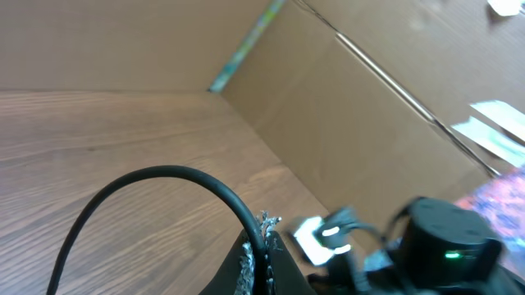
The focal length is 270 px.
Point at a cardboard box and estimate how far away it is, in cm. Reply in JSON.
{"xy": [365, 152], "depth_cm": 85.7}
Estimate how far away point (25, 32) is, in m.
0.443
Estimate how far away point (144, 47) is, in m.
0.640
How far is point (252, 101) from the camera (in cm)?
100.8
